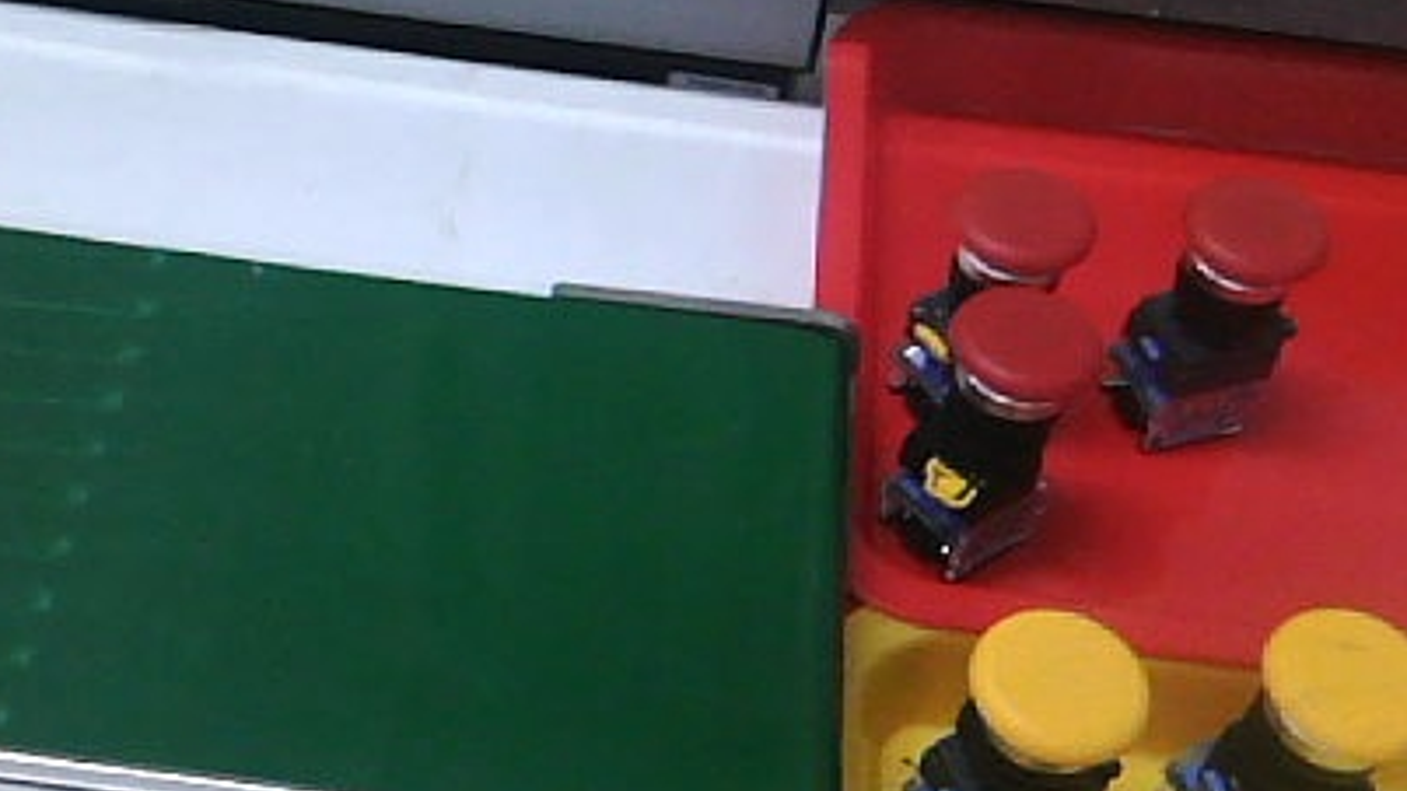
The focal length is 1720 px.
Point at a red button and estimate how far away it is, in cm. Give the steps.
Pixel: (1027, 222)
Edge pixels: (957, 224), (1093, 224)
Span in pixels = 1093 − 957 = 136 px
Actual span ≈ 3.6 cm
Distance from the camera = focal length × actual span / span in pixels = 1720 × 3.6 / 136 = 45.5 cm
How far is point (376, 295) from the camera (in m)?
0.44
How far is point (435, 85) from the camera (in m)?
0.60
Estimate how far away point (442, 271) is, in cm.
54.3
